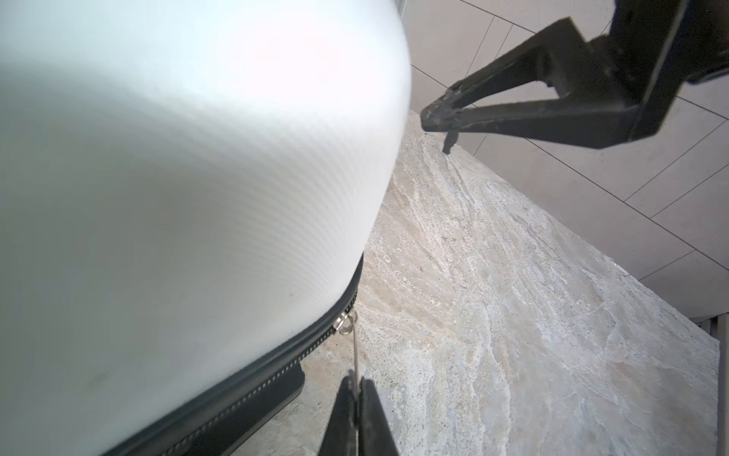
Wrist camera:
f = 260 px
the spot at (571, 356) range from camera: 25.3 cm.
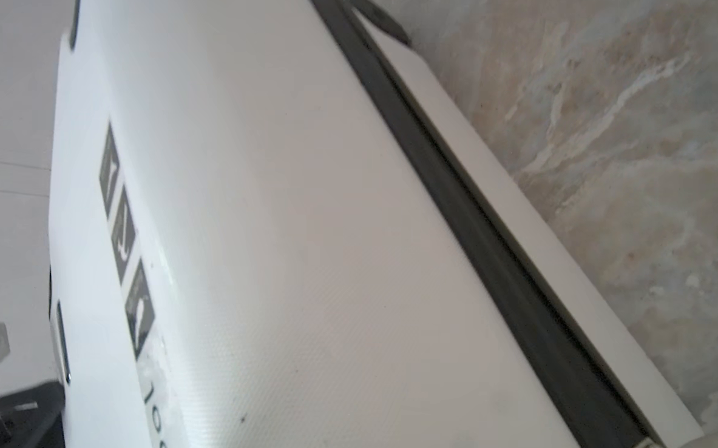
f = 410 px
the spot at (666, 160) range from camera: 20.7 cm.
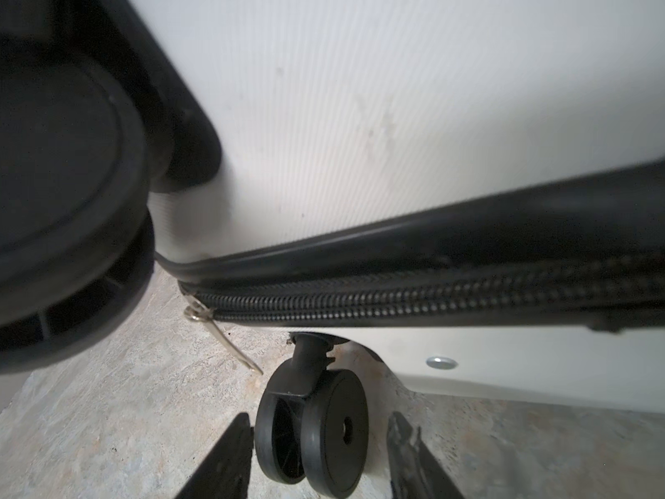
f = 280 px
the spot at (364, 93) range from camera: 4.5 cm.
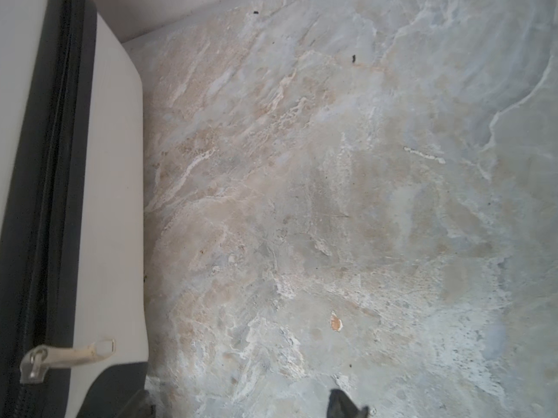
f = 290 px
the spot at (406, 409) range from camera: 18.0 cm.
